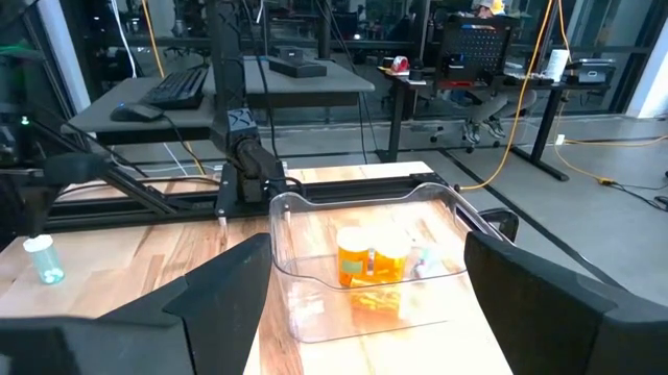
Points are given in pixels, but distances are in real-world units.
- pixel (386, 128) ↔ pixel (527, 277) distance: 3.55 m
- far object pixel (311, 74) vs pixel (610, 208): pixel (610, 208)
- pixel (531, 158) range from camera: 2.92 m
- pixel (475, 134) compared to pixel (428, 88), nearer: pixel (428, 88)
